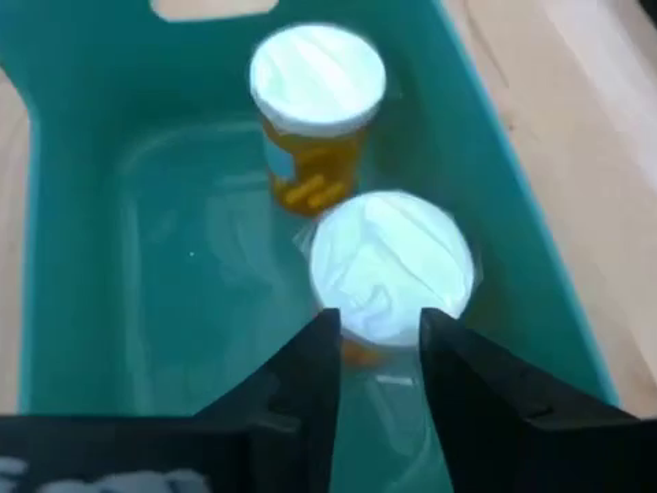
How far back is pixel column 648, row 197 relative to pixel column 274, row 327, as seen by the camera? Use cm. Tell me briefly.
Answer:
Roughly 4.0 centimeters farther from the camera.
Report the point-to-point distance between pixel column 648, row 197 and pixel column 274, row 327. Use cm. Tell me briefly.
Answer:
Somewhere around 19.4 centimeters.
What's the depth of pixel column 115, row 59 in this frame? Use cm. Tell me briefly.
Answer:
Looks like 16.7 centimeters.
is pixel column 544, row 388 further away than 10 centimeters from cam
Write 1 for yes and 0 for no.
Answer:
0
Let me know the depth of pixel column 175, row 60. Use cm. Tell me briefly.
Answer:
17.9 centimeters or so.
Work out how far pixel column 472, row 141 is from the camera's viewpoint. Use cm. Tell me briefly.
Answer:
13.5 centimeters.
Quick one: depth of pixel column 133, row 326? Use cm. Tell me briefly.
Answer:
About 17.3 centimeters from the camera.
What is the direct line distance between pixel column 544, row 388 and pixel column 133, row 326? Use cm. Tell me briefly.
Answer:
The distance is about 15.4 centimeters.
